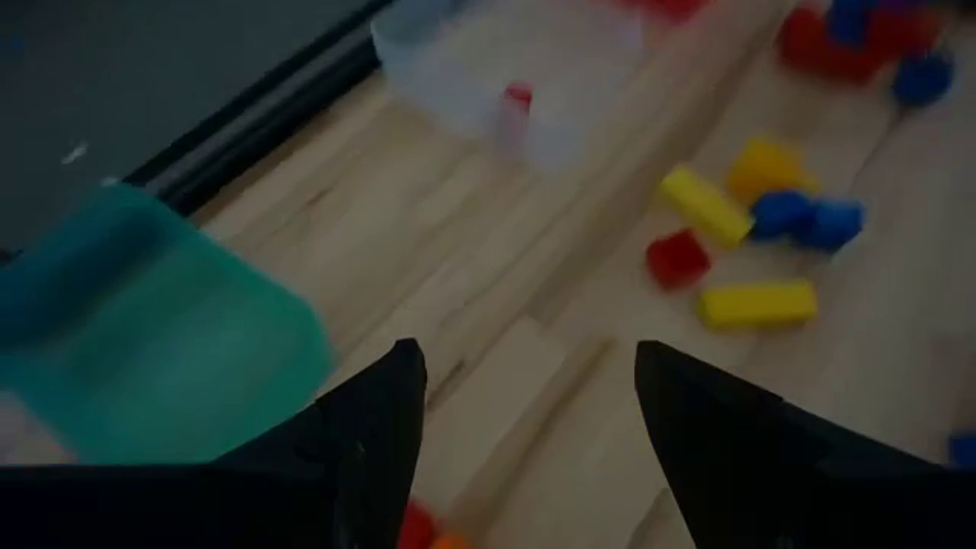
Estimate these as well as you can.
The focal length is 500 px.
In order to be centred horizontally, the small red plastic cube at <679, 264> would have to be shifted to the left.
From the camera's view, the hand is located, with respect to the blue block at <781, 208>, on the left.
